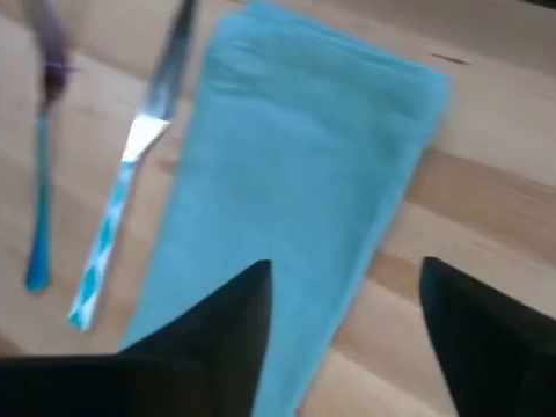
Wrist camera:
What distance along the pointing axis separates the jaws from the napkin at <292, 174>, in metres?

0.089 m

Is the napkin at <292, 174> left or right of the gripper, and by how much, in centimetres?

left 1.9 cm

